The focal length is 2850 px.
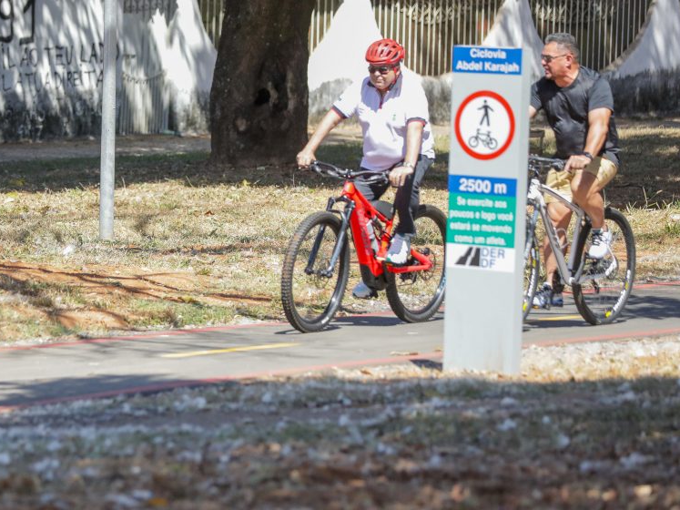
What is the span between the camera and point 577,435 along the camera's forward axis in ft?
36.1

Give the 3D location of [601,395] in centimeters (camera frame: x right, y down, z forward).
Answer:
(117, 63, 1277)

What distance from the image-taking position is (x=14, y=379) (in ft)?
48.3

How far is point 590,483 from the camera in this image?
9.62 m

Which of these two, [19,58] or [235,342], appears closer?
[235,342]

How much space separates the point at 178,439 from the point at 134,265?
11.3 meters

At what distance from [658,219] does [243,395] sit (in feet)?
56.7

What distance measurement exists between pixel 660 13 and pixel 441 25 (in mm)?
7496

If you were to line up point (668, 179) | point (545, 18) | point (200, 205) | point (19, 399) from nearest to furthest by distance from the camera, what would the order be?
point (19, 399), point (200, 205), point (668, 179), point (545, 18)

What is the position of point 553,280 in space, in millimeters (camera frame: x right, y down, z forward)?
(1376, 168, 18421)

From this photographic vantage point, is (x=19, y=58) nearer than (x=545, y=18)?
Yes

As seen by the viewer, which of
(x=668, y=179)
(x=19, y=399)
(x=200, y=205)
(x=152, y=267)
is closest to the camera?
(x=19, y=399)

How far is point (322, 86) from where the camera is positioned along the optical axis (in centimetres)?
5541

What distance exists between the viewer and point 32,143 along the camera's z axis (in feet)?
162

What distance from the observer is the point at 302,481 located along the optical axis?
9.49 metres

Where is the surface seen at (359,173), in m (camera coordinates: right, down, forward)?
(0.12, -0.50, 17.56)

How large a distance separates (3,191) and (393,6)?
23.5 metres

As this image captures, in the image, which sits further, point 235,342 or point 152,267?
point 152,267

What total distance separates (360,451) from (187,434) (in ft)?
3.22

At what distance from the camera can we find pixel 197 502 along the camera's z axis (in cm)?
898

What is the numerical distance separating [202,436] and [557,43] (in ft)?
22.8

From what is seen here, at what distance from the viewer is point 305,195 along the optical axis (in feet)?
105

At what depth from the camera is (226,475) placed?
959cm
